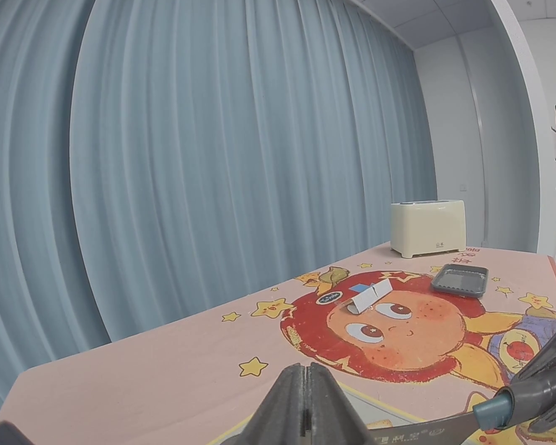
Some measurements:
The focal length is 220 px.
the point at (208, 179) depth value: 92.7 centimetres
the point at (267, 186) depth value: 105.1 centimetres
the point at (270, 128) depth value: 108.6 centimetres
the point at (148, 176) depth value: 82.3 centimetres
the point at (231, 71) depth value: 96.9 centimetres
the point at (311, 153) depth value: 124.1 centimetres
